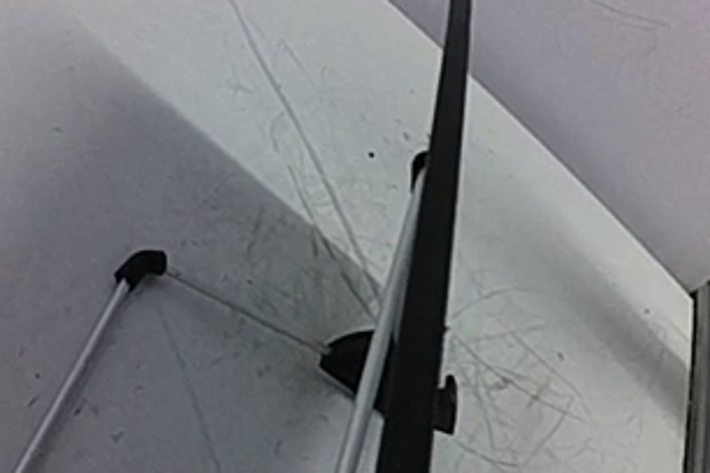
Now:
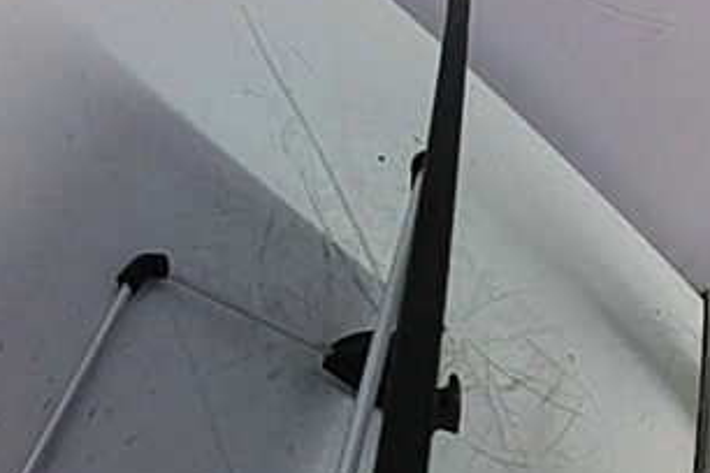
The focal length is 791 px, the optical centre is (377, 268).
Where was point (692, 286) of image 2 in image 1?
[682, 285]
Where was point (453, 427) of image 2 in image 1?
[448, 428]
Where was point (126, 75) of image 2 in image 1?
[115, 69]
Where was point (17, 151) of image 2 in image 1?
[5, 145]
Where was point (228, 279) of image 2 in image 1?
[217, 275]
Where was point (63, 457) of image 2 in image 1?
[50, 454]
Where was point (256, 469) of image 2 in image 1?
[244, 467]
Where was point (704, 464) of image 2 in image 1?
[693, 464]
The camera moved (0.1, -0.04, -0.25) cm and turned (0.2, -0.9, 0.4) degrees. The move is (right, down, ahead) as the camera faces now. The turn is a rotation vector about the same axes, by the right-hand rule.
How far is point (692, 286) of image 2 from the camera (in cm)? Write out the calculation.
Match in image 1: (682, 285)
Lens distortion: too large to triangulate
Depth ≈ 71.2 cm
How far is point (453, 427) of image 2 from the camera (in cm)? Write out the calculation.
Match in image 1: (448, 428)
Lens distortion: small
Without the rotation = (448, 428) rotated by (-0.2, 0.9, -0.4) degrees = (462, 431)
Shift in x = 462 - 453 = 9 px, too small to triangulate
Depth ≈ 39.9 cm
